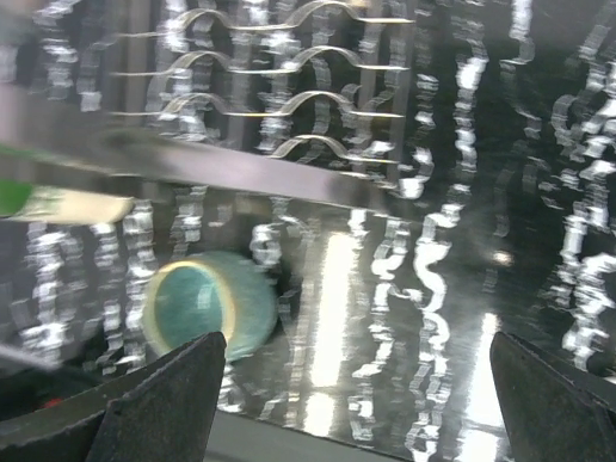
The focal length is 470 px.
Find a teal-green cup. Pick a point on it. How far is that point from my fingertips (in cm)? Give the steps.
Where the fingertips would meet: at (356, 340), depth ~ 14.9 cm
Teal-green cup: at (174, 313), depth ~ 45.2 cm
Forward = object depth - fingertip depth = 45.2 - 14.9 = 30.3 cm
Right of the fingertips ~ -17.9 cm
Down from the fingertips ~ 1.3 cm
Total distance = sqrt(forward**2 + right**2 + down**2) = sqrt(30.3**2 + (-17.9)**2 + 1.3**2) = 35.2 cm
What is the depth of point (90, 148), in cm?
17.3
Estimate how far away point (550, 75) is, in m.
0.386
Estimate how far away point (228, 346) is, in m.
0.404
